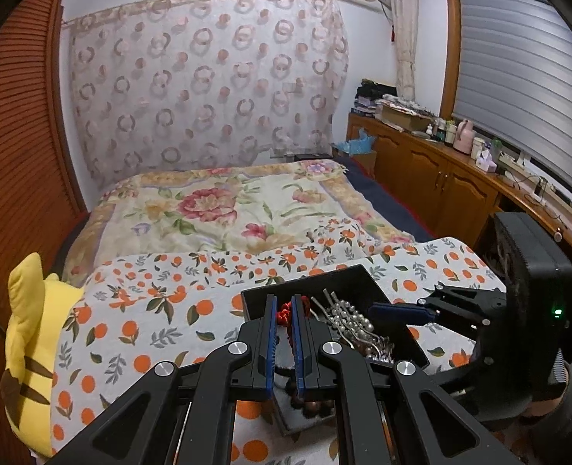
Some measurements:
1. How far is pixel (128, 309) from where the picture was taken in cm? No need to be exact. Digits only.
23
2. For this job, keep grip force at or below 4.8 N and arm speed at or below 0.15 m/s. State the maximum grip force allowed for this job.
4.8 N
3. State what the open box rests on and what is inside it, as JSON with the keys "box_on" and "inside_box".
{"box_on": "orange-print cloth", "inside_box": "jewelry"}
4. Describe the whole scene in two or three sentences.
A black gripper reaches over an open black box of jewelry that rests on a white cloth with an orange floral and dot print. Behind it is a bed-like surface with a floral cover, in front of a pale curtain patterned with rings. Wooden cabinets with items on top run along the right side, and something yellow sits at the left edge.
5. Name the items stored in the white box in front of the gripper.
The box is black; it holds jewelry.
